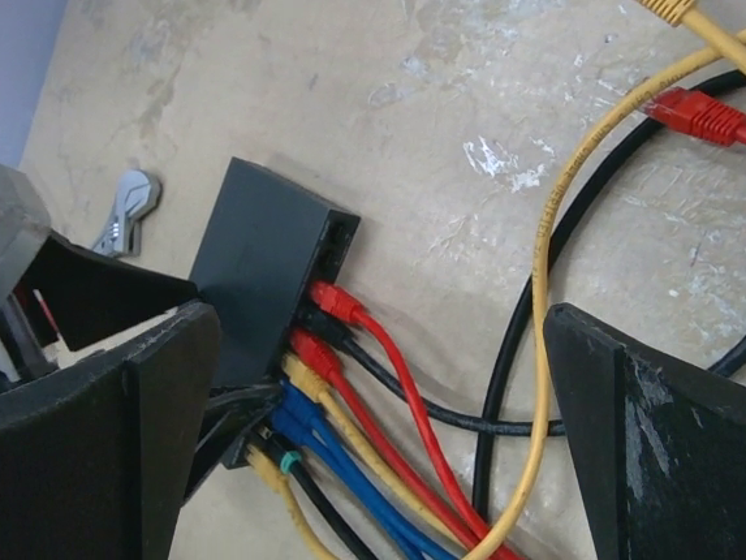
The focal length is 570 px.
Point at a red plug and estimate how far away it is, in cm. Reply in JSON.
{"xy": [685, 110], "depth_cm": 19.4}
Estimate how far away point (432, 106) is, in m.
0.291
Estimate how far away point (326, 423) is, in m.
0.293
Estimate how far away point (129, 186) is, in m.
0.456
